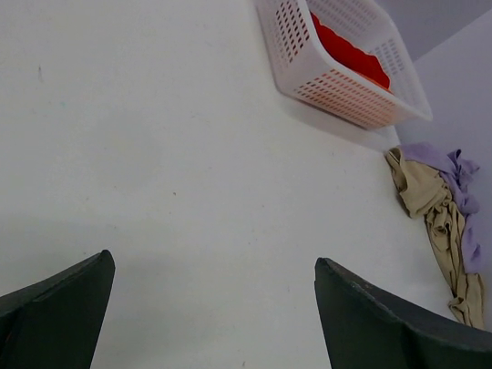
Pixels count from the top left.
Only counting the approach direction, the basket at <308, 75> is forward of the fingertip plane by 40.3 cm.
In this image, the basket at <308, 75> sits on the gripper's right.
